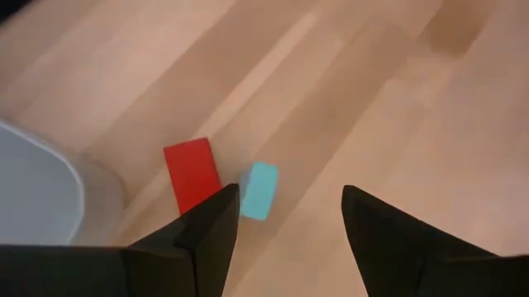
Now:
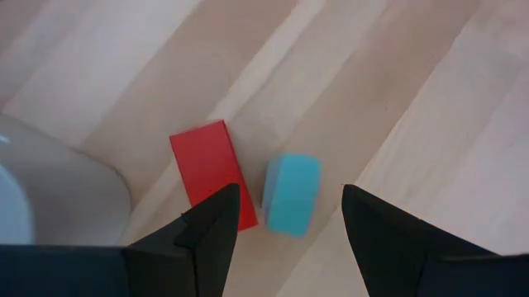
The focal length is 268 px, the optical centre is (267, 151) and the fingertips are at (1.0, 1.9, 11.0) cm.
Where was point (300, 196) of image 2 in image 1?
[265, 195]
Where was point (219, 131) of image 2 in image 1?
[203, 146]
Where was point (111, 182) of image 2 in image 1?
[109, 182]
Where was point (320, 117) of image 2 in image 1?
[281, 140]
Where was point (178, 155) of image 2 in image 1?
[169, 162]
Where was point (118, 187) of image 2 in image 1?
[115, 187]
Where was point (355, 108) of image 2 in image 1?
[307, 135]
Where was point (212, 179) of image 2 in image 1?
[196, 182]
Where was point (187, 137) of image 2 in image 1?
[177, 149]
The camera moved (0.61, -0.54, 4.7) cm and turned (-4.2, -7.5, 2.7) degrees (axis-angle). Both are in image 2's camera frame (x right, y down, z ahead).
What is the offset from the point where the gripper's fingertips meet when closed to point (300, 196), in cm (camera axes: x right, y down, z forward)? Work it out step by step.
Match in image 1: (265, 195)
Lens distortion: small
Without the rotation = (265, 195) rotated by (4.2, 7.5, -2.7) degrees = (302, 174)
Disparity in y = 174 - 196 = -22 px
Pixels from centre = 174 - 151 = 23 px
Depth = (focal length * move down - pixels from centre * move ahead) / disparity = (268 * (-0.54) - 23 * 4.7) / (-22) = (-144.72 - 108.1) / (-22) = -252.82 / (-22) = 11.5 cm
Right of the camera = (x - centre x) * depth / focal length = (300 - 267) * 11.5 / 268 = 1.4 cm
Down from the camera = (y - centre y) * depth / focal length = (196 - 151) * 11.5 / 268 = 1.9 cm
Offset = (right, down, depth) - fingertips = (1.4, 1.9, 11.5) - (1.0, 1.9, 11.0) = (0.4, 0.0, 0.5) cm
Between the fingers? yes
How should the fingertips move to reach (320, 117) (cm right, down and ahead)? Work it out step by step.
Match in image 1: (281, 140)
Lens distortion: small
Without the rotation = (281, 140) rotated by (4.2, 7.5, -2.7) degrees = (316, 118)
Disparity in x = 316 - 320 = -4 px, too small to triangulate
Depth by eye ~ 16.4 cm
Right of the camera = (x - centre x) * depth / focal length = (320 - 267) * 16.4 / 268 = 3.2 cm
Down from the camera = (y - centre y) * depth / focal length = (117 - 151) * 16.4 / 268 = -2.1 cm
Offset = (right, down, depth) - fingertips = (3.2, -2.1, 16.4) - (1.0, 1.9, 11.0) = (2.2, -4.0, 5.4) cm
Between the fingers? no
